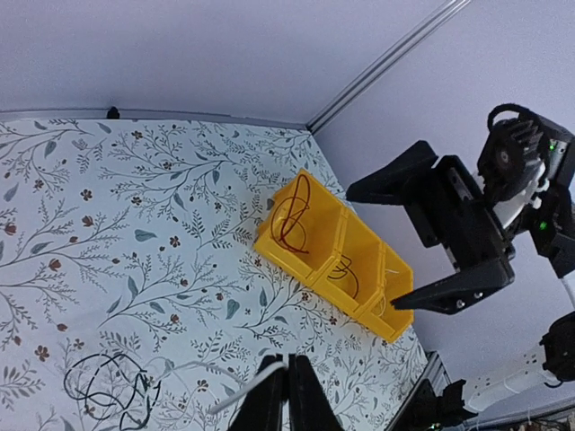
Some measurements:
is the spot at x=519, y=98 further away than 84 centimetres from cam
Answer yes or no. No.
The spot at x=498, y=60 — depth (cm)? About 52.7 centimetres.
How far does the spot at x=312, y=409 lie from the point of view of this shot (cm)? About 6.1 centimetres.
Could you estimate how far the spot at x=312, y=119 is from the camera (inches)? About 33.6 inches.
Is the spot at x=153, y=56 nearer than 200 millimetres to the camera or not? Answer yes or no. No.
